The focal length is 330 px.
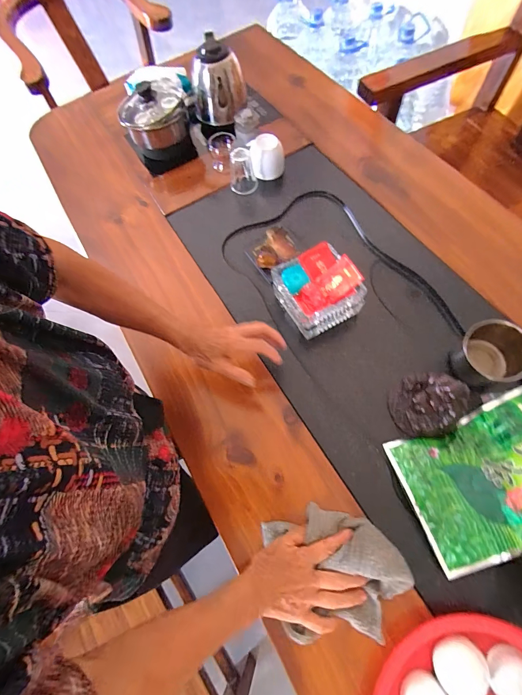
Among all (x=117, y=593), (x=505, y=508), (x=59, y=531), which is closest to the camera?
(x=59, y=531)

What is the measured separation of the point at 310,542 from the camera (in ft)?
1.438

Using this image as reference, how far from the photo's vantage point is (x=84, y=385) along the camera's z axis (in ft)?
0.980

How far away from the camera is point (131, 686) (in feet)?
0.926

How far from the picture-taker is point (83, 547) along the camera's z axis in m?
0.247

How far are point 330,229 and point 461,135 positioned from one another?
112.2 centimetres

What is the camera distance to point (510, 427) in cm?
47.4

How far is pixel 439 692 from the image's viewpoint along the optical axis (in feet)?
1.229

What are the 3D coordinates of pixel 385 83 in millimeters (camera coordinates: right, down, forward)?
(391, -829, 1039)

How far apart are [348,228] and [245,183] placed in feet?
0.853

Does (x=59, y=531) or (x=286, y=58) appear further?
(x=286, y=58)

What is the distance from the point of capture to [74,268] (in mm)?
402

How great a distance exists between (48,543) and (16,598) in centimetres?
2.9

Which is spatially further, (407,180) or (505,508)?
(407,180)

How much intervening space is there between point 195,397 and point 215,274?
255 millimetres

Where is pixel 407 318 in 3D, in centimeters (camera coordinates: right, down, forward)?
(27.1, -5.4, 61.5)

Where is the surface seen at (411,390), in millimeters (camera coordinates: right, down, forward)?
(230, 66, 505)

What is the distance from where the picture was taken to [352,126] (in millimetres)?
829

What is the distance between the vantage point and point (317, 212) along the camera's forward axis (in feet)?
2.403

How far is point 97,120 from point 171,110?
0.300 meters

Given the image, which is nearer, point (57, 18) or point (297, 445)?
point (297, 445)

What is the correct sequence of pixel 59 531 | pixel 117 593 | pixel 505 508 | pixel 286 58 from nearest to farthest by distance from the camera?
pixel 59 531 < pixel 117 593 < pixel 505 508 < pixel 286 58

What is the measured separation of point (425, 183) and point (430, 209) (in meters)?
0.062
